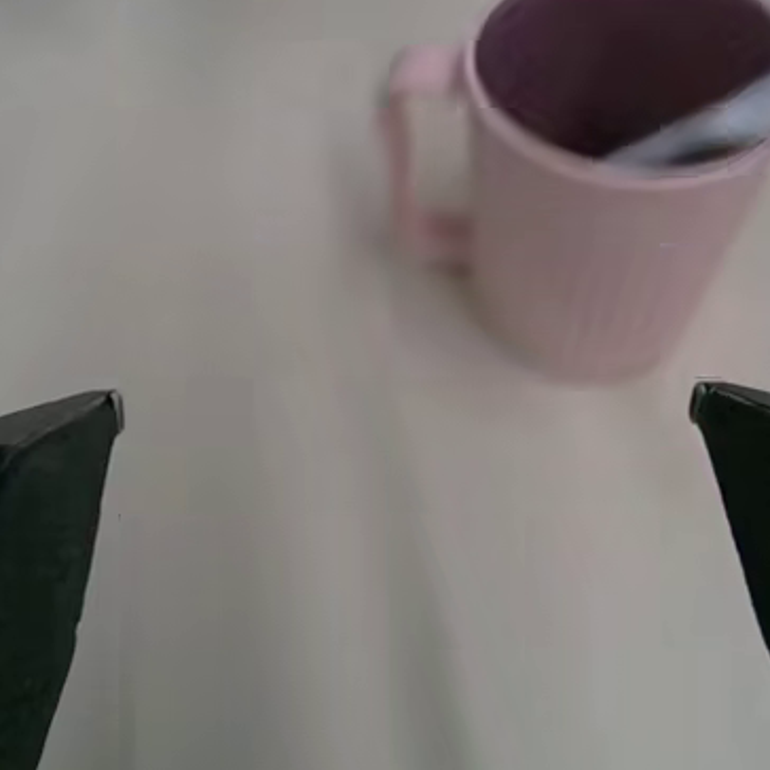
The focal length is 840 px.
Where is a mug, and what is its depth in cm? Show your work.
Location: (589, 259)
Edges: (406, 51), (736, 228)
Apparent span = √((736 − 406)² + (228 − 51)²) = 374 px
Real span ≈ 9.8 cm
Depth = focal length × real span ÷ apparent span = 840 × 9.8 ÷ 374 = 22.0 cm
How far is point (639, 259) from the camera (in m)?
0.215
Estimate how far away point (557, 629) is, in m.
0.230
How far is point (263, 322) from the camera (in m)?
0.288
